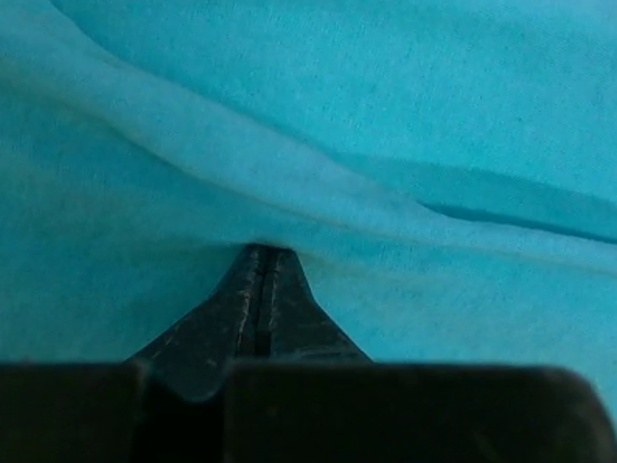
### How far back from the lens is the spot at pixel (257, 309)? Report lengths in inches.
4.1 inches

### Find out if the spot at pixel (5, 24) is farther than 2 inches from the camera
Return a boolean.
true

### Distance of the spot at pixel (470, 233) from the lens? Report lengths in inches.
5.7 inches

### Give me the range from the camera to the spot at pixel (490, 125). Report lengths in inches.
5.8 inches

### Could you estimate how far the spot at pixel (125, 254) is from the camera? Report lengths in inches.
5.5 inches

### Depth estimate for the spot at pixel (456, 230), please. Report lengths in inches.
5.6 inches

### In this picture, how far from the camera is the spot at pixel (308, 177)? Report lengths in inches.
5.5 inches

